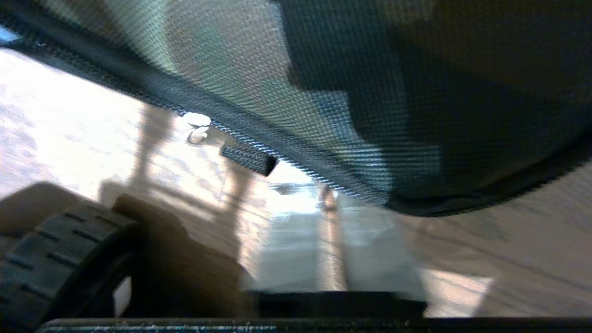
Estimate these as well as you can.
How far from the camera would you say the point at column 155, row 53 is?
about 0.082 meters

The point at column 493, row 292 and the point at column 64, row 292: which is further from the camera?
the point at column 493, row 292

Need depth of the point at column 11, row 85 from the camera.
about 0.283 meters

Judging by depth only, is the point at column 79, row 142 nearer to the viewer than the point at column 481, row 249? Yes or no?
no

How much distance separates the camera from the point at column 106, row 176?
about 0.313 meters

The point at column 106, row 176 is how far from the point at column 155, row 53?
about 0.286 meters

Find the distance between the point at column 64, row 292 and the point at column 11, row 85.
about 0.209 meters

